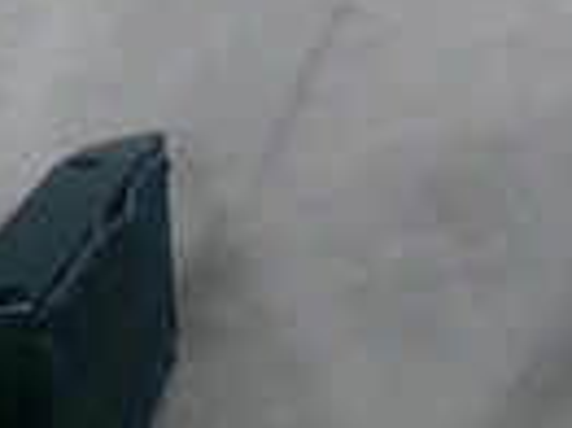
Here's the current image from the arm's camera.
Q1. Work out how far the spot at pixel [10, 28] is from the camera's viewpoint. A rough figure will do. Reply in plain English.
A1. The depth is 14 centimeters.

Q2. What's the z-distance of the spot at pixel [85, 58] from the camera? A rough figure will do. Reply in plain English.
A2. About 14 centimeters.

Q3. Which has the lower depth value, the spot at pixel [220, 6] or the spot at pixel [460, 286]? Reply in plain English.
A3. The spot at pixel [460, 286] is closer.

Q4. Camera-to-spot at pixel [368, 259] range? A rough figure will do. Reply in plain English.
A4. The spot at pixel [368, 259] sits about 12 centimeters away.

